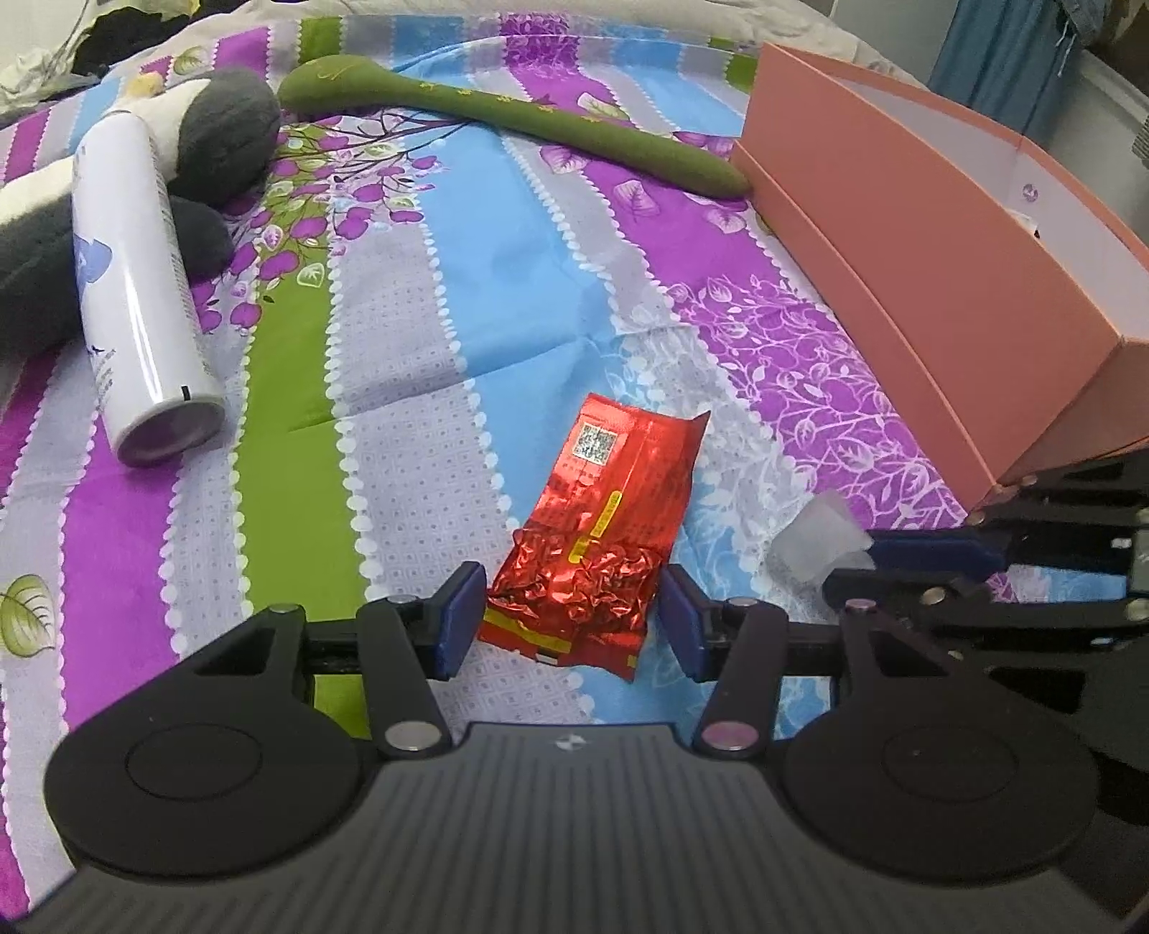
Query: Would a robot be mistaken if it reported that the long green plush appears left of the red foil packet seen at x=568, y=598 in the camera image?
(A) yes
(B) no
Result: (B) no
Query: Which side border of the image, left or right, has less space between it and the long green plush?
(A) left
(B) right
Result: (A) left
Query: When painting this scene from back to front, would the red foil packet seen at x=568, y=598 be painted after the long green plush?
(A) yes
(B) no
Result: (A) yes
Query: If the two were slid sideways, each keeping its distance from the camera, until they overlapped in the picture, which of the red foil packet seen at x=568, y=598 or the long green plush would be on top?
(A) the red foil packet
(B) the long green plush
Result: (A) the red foil packet
